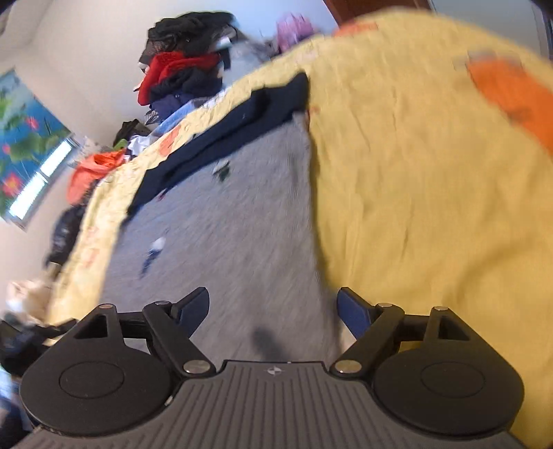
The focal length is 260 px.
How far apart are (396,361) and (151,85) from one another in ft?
6.722

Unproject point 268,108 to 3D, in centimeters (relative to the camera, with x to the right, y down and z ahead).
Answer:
(-0.8, -19.8, 38.0)

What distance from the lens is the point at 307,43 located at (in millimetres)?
553

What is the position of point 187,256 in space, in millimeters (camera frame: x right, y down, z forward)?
(-94, 27, 272)

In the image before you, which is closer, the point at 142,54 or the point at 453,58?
the point at 453,58

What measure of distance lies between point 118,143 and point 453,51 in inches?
110.53

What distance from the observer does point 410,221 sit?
0.487 feet

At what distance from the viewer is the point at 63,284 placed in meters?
0.645

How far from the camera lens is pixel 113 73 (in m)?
1.963

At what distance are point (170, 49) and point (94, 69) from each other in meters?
1.363

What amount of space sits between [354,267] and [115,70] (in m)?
3.018

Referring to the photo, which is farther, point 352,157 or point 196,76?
point 196,76

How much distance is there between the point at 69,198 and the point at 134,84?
173.1cm

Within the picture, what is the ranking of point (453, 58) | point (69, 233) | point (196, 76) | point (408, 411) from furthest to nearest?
point (196, 76)
point (69, 233)
point (453, 58)
point (408, 411)

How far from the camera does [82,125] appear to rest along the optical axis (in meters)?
2.130

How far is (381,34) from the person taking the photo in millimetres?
349

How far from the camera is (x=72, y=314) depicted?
44.4cm

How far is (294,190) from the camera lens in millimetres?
228

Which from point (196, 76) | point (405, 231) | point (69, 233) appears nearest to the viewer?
point (405, 231)

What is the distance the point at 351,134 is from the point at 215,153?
0.766 ft

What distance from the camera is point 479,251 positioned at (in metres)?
0.110

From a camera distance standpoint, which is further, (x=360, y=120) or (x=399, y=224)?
(x=360, y=120)

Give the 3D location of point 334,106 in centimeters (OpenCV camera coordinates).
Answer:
(7.3, -14.9, 27.7)
